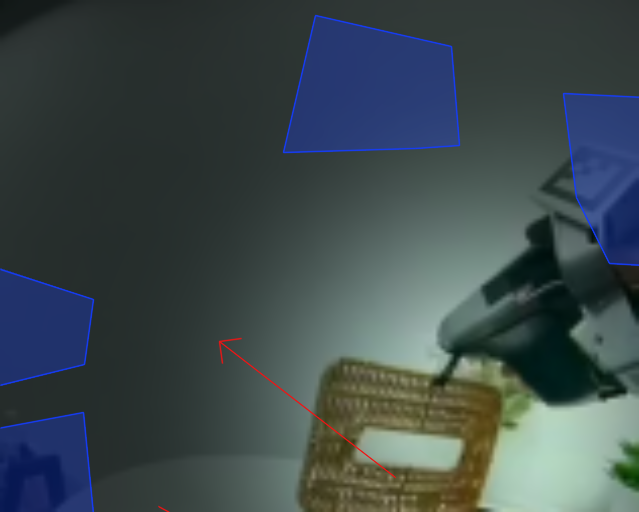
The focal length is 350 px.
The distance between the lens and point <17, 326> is 967mm.
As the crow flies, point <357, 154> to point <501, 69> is 405mm.
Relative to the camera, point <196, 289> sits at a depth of 820mm.
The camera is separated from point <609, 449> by 526mm.
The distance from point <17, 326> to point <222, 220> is 831mm.
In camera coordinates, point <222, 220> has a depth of 848mm.
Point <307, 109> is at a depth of 871mm.
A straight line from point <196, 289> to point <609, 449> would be 968mm long.
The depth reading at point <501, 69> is 789mm.
